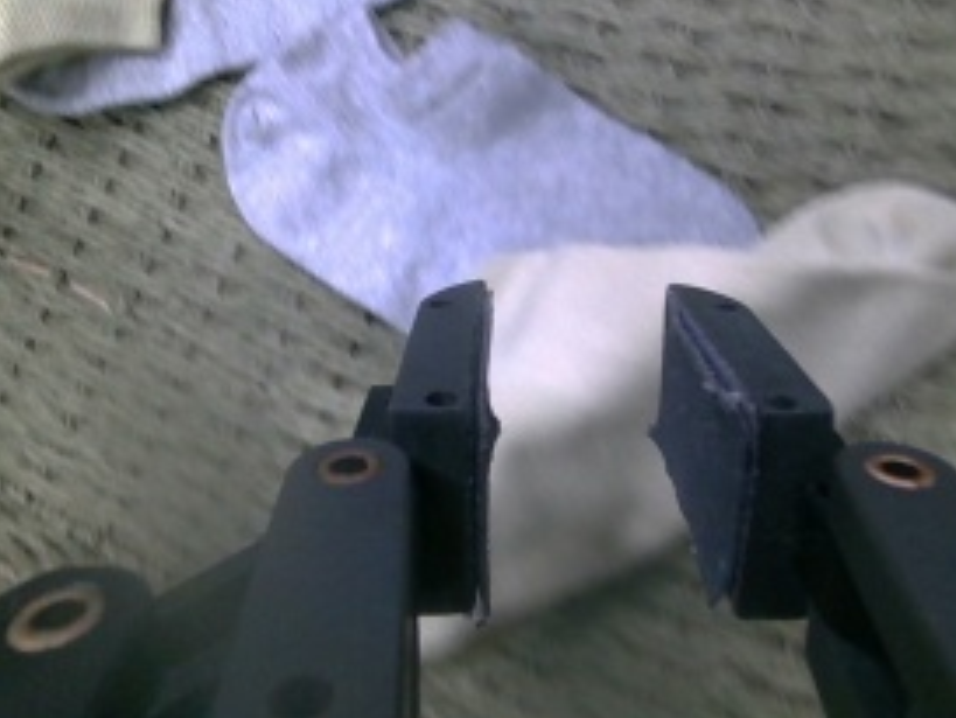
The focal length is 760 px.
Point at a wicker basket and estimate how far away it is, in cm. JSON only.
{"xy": [64, 366], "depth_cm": 22.4}
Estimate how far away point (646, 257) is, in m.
0.187
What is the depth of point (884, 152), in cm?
18.5
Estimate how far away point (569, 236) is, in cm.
19.5
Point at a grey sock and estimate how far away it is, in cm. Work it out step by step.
Pixel: (425, 162)
Edges: (392, 322), (552, 79)
Apparent size = √((552 - 392)² + (322 - 79)²) = 291 px
Real size ≈ 8.0 cm
Distance = focal length · real size / apparent size = 760 · 8.0 / 291 = 20.9 cm
